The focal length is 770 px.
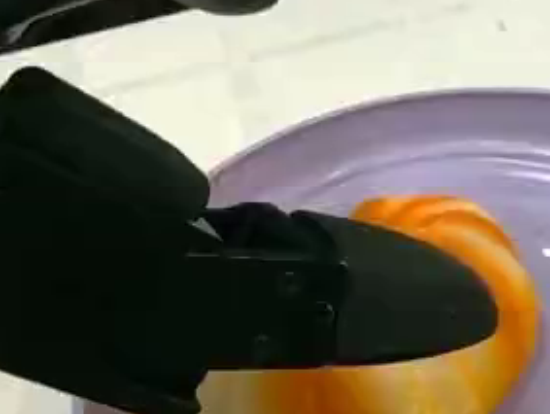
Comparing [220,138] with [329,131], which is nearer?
[329,131]

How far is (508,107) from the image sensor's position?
272 millimetres

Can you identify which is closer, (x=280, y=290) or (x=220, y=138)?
(x=280, y=290)

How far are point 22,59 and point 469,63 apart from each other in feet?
0.836

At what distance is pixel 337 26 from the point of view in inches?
16.13

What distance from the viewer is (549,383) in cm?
20.3

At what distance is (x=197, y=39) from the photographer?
427mm

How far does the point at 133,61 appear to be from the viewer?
0.419 meters

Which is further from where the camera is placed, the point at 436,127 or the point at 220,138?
the point at 220,138

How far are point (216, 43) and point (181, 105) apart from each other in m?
0.065

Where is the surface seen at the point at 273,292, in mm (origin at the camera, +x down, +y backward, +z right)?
(12, -111, 0)

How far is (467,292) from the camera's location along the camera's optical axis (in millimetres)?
129

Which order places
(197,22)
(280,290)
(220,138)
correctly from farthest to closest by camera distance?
(197,22)
(220,138)
(280,290)

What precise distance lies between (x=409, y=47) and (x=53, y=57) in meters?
0.202

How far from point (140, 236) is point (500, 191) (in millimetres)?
187

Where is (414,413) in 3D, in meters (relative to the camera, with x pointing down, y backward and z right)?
(0.043, -0.165, 0.030)

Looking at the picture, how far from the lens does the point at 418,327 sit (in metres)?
0.124

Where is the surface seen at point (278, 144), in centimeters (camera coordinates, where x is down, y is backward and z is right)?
(-2.2, -27.4, 0.2)

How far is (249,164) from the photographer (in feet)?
0.885

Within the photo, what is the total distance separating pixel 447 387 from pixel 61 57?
1.096 feet

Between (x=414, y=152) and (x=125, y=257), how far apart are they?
0.623ft

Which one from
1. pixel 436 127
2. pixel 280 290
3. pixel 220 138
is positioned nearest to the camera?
pixel 280 290

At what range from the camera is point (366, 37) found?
1.289 ft
